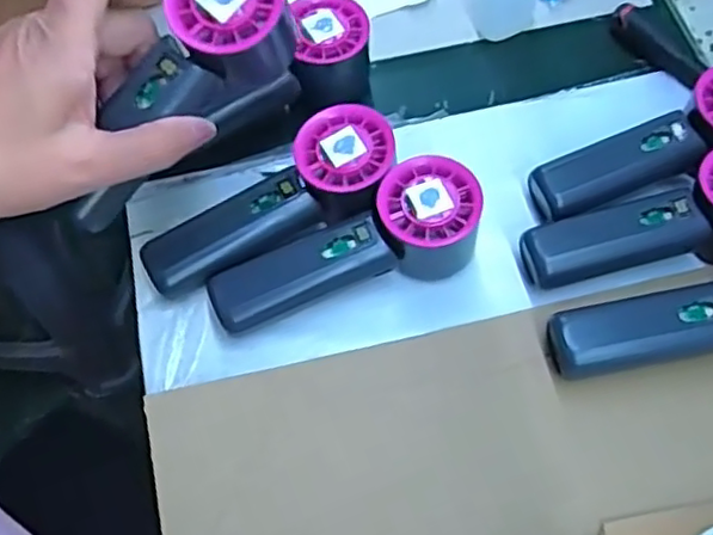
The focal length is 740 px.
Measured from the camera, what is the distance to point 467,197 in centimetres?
40.2

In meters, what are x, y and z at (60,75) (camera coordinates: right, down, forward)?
(-0.124, -0.081, 0.314)

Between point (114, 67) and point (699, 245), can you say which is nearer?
point (114, 67)

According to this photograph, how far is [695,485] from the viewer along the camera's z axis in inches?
14.79

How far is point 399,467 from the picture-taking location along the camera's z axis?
38.5cm

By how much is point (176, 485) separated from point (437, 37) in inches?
13.60

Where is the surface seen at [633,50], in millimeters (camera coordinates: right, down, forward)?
(196, -153, 512)

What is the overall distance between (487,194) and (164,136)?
0.683ft

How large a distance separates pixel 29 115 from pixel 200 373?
164 mm

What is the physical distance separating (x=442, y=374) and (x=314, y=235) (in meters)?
0.105

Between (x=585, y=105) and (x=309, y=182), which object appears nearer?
(x=309, y=182)

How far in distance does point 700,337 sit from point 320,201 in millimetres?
217

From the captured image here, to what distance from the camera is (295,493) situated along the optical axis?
14.94 inches

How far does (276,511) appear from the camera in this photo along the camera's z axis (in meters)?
0.375

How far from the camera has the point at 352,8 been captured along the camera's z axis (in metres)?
0.466

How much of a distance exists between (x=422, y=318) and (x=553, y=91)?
0.196 m

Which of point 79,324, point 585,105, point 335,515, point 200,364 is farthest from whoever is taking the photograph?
point 79,324

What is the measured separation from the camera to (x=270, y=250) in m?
0.413

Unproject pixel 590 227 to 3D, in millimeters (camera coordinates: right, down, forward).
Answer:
(134, -23, 415)

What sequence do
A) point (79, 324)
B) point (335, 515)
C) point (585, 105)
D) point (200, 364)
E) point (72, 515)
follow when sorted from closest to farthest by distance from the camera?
point (335, 515) < point (200, 364) < point (585, 105) < point (72, 515) < point (79, 324)

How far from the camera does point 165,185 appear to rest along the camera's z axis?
1.536ft

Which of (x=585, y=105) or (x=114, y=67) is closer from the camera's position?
(x=114, y=67)

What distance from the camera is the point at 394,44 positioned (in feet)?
1.705
